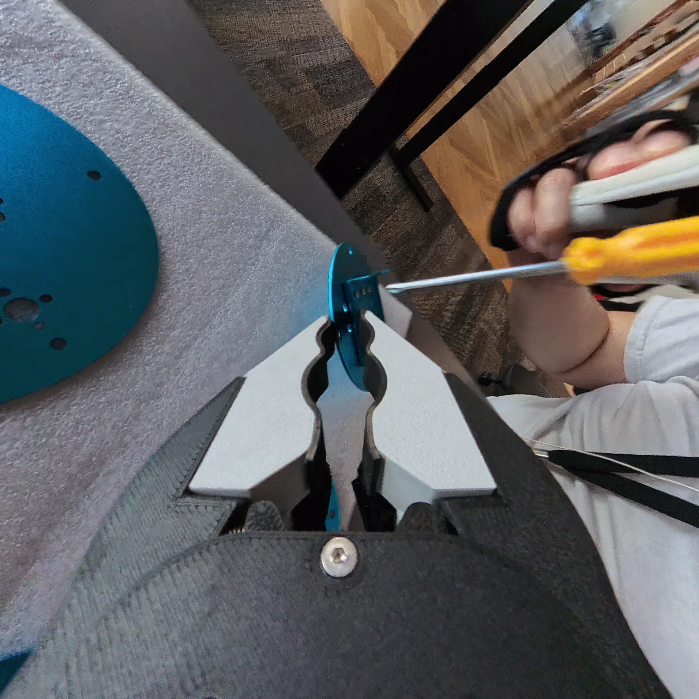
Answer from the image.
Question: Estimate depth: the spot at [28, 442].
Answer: 9.7 centimeters

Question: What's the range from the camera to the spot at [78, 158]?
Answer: 11.9 centimeters

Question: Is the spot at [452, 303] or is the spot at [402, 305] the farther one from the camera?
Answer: The spot at [452, 303]

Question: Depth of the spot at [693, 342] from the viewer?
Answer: 27.1 centimeters

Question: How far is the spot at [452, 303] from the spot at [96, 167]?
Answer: 158.2 centimeters

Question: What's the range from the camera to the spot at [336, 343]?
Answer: 13.9 centimeters

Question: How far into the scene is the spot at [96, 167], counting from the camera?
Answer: 12.3 centimeters

